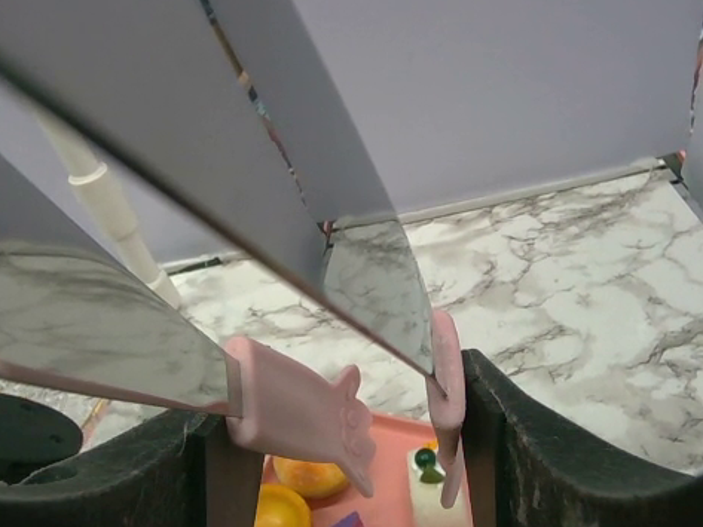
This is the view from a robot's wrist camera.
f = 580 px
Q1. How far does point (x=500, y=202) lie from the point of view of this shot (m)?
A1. 0.643 m

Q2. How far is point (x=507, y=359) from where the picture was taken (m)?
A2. 0.488 m

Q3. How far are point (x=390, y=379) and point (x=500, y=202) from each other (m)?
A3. 0.256 m

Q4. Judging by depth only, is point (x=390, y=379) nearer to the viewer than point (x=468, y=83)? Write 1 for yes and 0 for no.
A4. 1

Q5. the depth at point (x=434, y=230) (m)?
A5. 0.630 m

